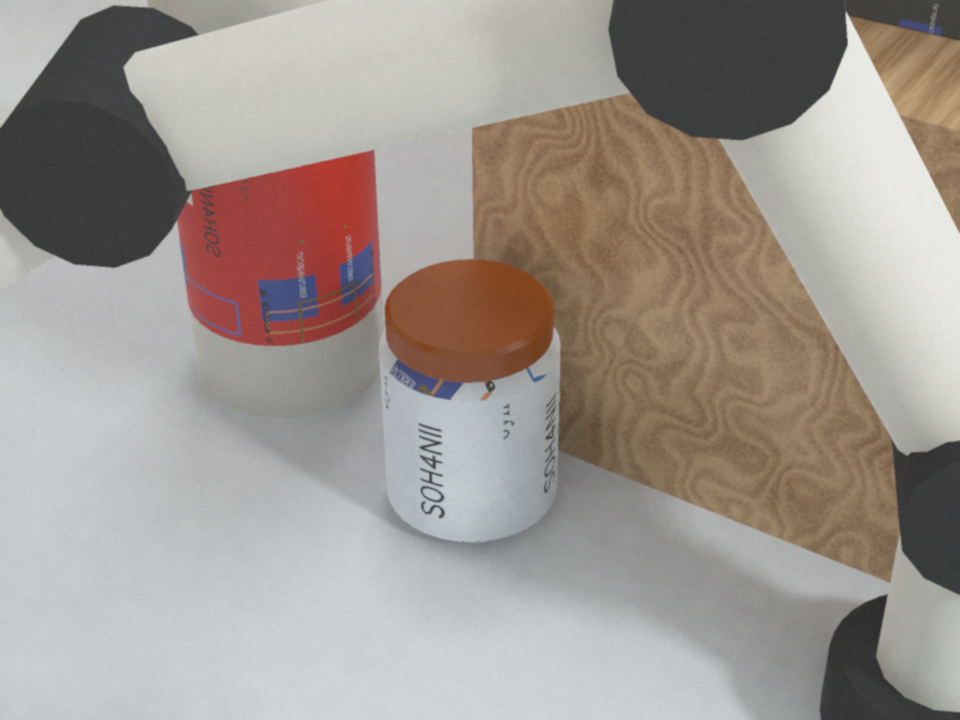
**Question:** depth check: the point at x=15, y=53 beyond the jar at x=470, y=400? True or false?
**Answer:** true

**Question:** Could you estimate how far the point at x=510, y=226 is from the camera in inches?
**Answer:** 27.0 inches

**Question:** I'd like to know the distance between the jar at x=470, y=400 and the point at x=774, y=374. Give it in inches.
**Answer:** 4.6 inches

**Question:** How far is the point at x=725, y=257 from where the picture was taken in inches?
**Answer:** 25.0 inches

**Question:** What's the distance from my viewpoint to the point at x=874, y=201 in inches?
**Answer:** 18.3 inches

**Question:** Depth estimate for the point at x=376, y=425, please. Give it in inches.
**Answer:** 29.8 inches

